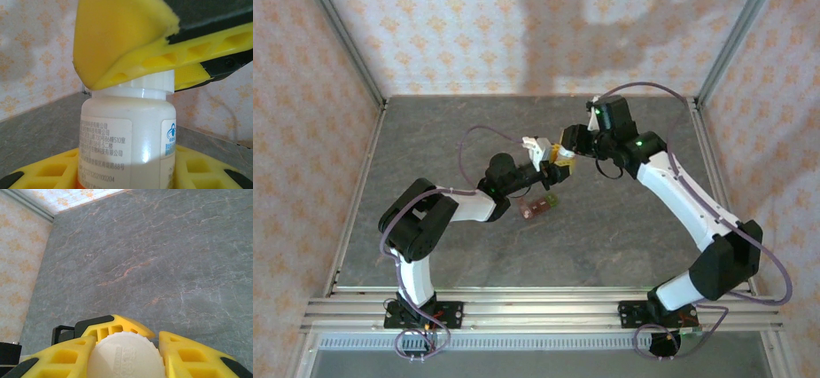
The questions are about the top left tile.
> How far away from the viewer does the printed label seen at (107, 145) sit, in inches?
The depth is 2.2in.
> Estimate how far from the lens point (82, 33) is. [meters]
0.053m or so.
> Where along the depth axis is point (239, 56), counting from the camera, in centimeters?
Depth: 9.0cm.
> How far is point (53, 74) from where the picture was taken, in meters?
0.580m.
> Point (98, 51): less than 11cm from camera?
yep
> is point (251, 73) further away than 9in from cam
yep
